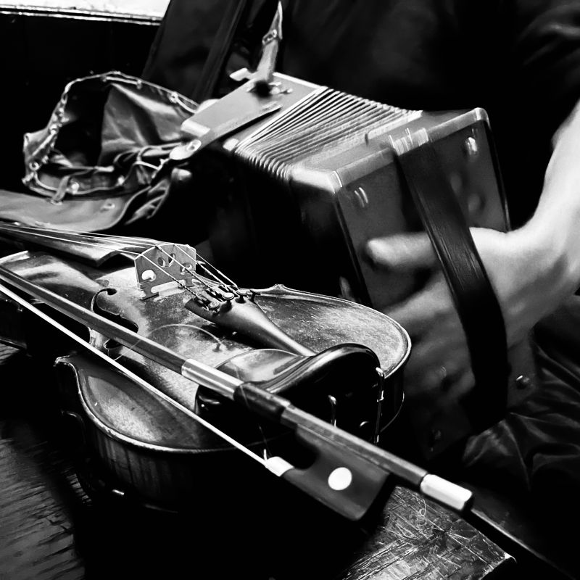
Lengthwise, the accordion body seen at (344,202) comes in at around 265 millimeters.
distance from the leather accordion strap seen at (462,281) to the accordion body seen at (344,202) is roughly 89 millimeters
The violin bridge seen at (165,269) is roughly 39 millimeters across.
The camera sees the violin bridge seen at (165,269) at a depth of 616 millimeters.
